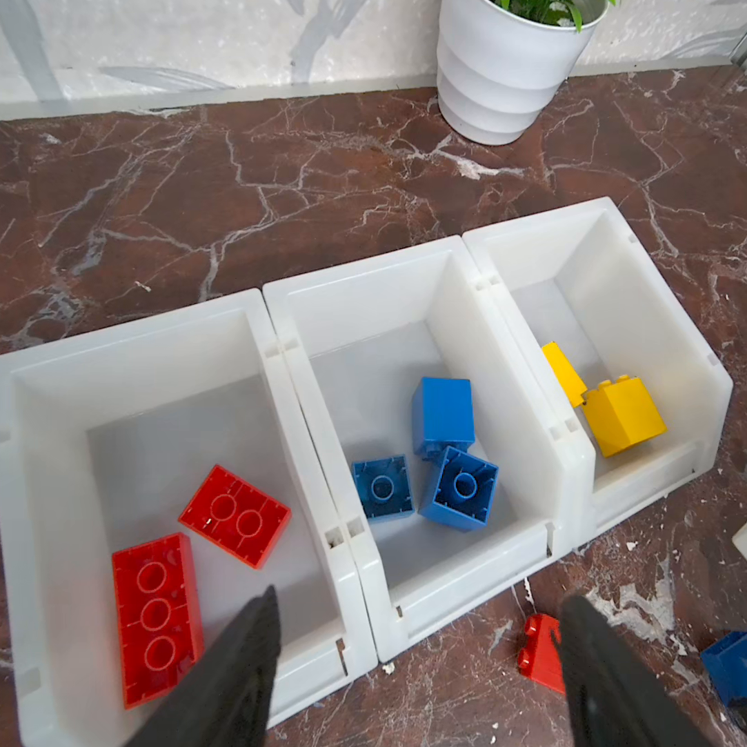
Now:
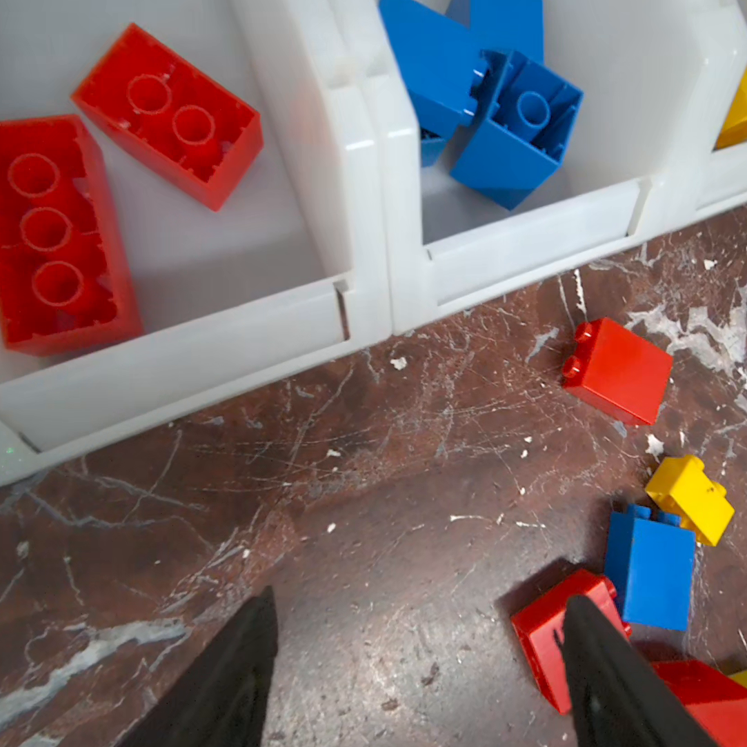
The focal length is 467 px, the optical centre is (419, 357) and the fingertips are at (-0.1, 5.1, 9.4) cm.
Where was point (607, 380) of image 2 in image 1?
[551, 671]
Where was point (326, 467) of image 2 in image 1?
out of view
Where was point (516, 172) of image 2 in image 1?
[458, 523]
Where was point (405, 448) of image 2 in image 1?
[395, 745]
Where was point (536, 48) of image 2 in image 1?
[469, 431]
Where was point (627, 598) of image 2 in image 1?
out of view
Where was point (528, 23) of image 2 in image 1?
[462, 416]
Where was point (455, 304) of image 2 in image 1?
[424, 633]
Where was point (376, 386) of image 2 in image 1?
[372, 691]
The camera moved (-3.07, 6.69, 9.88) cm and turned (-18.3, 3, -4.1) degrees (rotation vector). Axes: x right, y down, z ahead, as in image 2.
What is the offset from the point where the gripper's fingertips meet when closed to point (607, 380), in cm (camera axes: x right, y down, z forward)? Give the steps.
Same point in image 1: (551, 671)
Lens distortion: small
Without the rotation = (551, 671) rotated by (18.3, -3, 4.1) degrees = (494, 492)
Disparity in x = 494 - 607 = -113 px
Pixels from centre = 494 - 419 = 75 px
Depth = (focal length × move right - pixels from centre × move ahead) / disparity = (467 × (-3.07) - 75 × 9.88) / (-113) = (-1433.69 - 741) / (-113) = -2174.69 / (-113) = 19.2 cm
Right of the camera = (x - centre x) × depth / focal length = (607 - 419) × 19.2 / 467 = 7.7 cm
Down from the camera = (y - centre y) × depth / focal length = (380 - 357) × 19.2 / 467 = 0.9 cm
Offset = (right, down, depth) - fingertips = (7.7, 0.9, 19.2) - (-0.1, 5.1, 9.4) = (7.8, -4.2, 9.8) cm
Is that point where the fingertips would close? no
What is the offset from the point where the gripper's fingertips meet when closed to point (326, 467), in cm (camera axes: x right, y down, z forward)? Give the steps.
Same point in image 1: out of view, so can't triangulate
Depth by eye ≈ 17.8 cm
Right of the camera ≈ -3.5 cm
Down from the camera ≈ 3.9 cm
Offset = (right, down, depth) - fingertips = (-3.5, 3.9, 17.8) - (-0.1, 5.1, 9.4) = (-3.4, -1.2, 8.4) cm
Is that point where the fingertips would close? no
